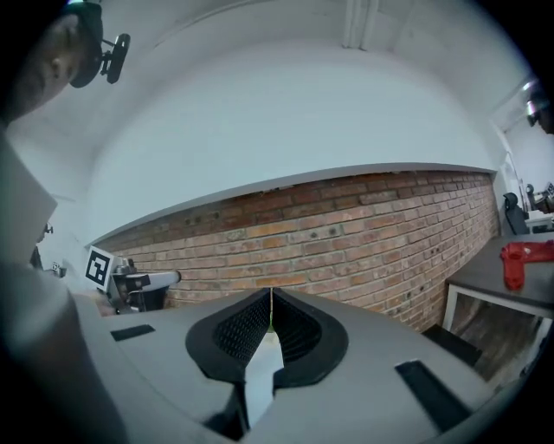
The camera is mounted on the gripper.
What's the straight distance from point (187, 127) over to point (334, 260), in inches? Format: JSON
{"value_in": 40.7}
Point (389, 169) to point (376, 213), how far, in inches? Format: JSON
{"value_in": 8.7}
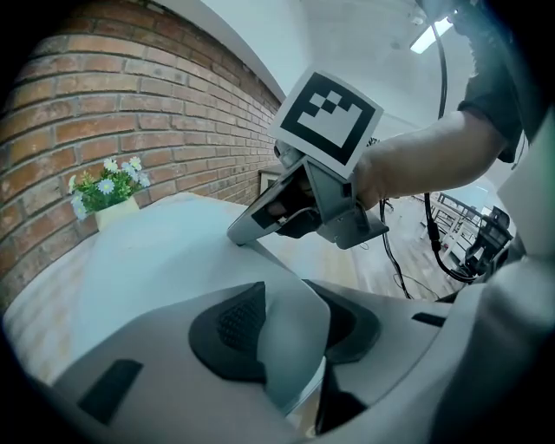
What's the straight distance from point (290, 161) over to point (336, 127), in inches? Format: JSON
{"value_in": 1.6}
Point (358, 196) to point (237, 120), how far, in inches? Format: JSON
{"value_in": 33.2}
